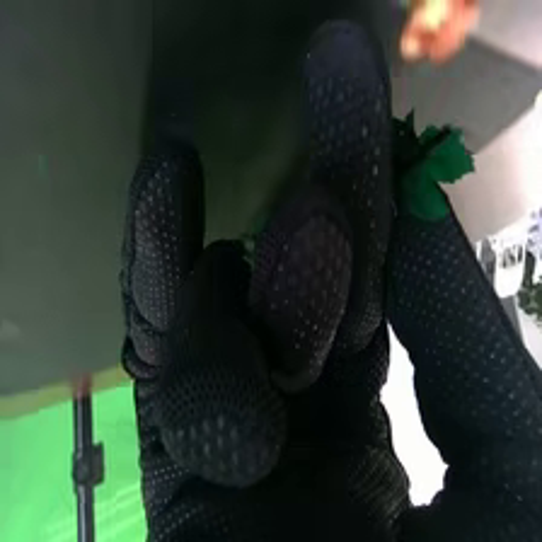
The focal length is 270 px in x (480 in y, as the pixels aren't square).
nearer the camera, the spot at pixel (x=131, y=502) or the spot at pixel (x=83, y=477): spot at pixel (x=83, y=477)
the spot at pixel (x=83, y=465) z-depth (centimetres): 36.1
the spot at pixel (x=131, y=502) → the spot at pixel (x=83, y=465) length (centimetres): 72.3
